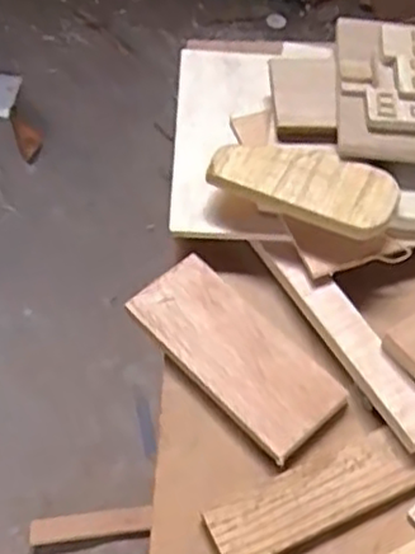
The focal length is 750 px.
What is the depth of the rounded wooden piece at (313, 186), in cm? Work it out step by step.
Opposite edges: (215, 152), (394, 213)
Physical size ≈ 17.5 cm
Size in pixels = sqrt((394 - 215)^2 + (213 - 152)^2) = 189 px
Depth = focal length * physical size / size in pixels = 750 * 17.5 / 189 = 69.4 cm
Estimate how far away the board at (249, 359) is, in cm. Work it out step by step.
Opposite edges: (158, 278), (316, 432)
Physical size ≈ 18.9 cm
Size in pixels = sqrt((316 - 158)^2 + (432 - 278)^2) = 221 px
Depth = focal length * physical size / size in pixels = 750 * 18.9 / 221 = 64.1 cm
